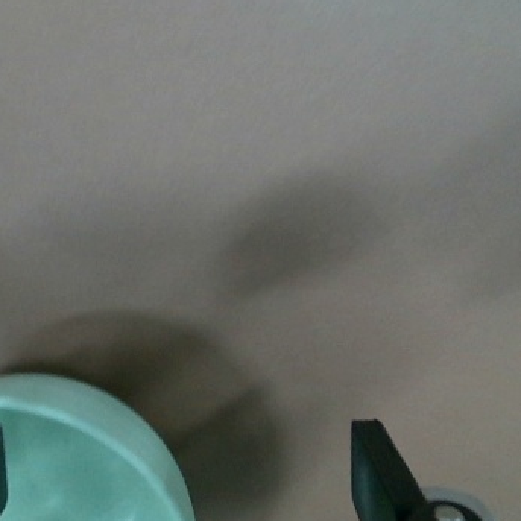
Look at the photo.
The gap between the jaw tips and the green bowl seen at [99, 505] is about 11.5 cm.
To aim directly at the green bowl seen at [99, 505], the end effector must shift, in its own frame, down.
